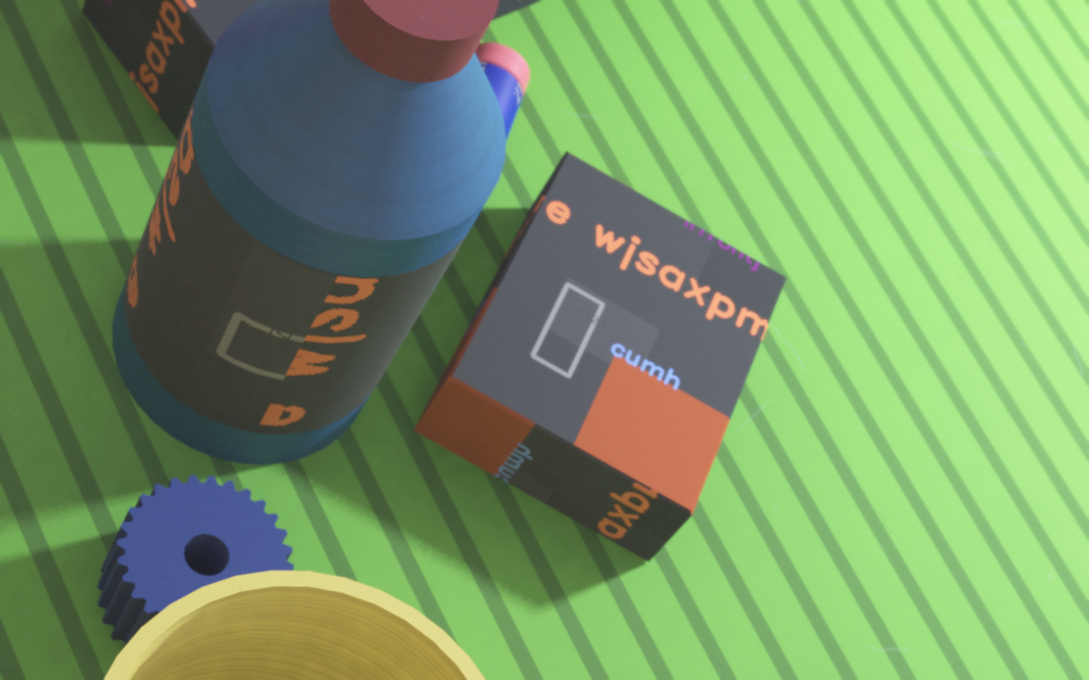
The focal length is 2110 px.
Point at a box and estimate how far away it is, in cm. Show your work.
Location: (606, 359)
Opposite edges: (487, 289), (728, 423)
Size in the image = √((728 − 487)² + (423 − 289)²) = 276 px
True size ≈ 6.7 cm
Distance = focal length × true size / size in the image = 2110 × 6.7 / 276 = 51.2 cm
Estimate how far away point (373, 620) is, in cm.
38.1
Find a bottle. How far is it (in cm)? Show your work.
Location: (306, 219)
Opposite edges: (172, 158), (448, 264)
Size in the image = √((448 − 172)² + (264 − 158)²) = 296 px
True size ≈ 6.2 cm
Distance = focal length × true size / size in the image = 2110 × 6.2 / 296 = 44.2 cm
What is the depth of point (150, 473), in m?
0.481
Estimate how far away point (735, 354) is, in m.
0.527
